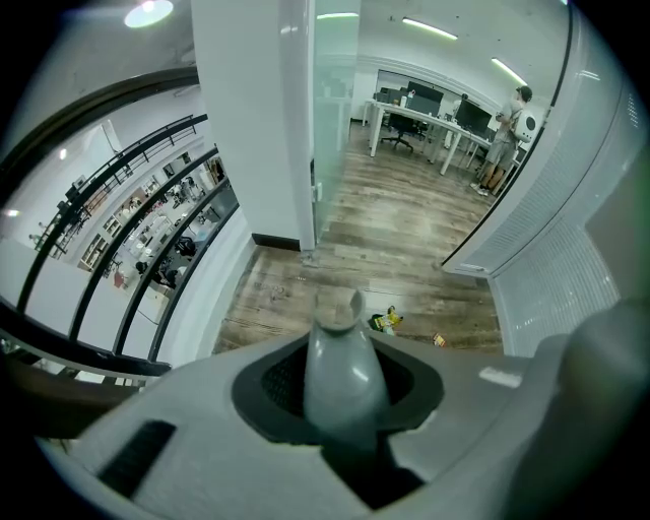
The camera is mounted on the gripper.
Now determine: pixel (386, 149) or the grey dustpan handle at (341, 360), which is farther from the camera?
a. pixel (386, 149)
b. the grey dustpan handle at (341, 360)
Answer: a. pixel (386, 149)
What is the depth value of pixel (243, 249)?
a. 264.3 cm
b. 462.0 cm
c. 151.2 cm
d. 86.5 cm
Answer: d. 86.5 cm
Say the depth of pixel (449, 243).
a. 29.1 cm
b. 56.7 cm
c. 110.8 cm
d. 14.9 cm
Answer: c. 110.8 cm
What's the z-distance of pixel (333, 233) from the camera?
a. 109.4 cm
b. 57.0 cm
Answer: a. 109.4 cm
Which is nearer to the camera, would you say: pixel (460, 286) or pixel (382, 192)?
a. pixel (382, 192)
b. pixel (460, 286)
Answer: b. pixel (460, 286)
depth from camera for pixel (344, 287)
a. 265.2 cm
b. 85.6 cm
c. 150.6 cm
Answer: b. 85.6 cm
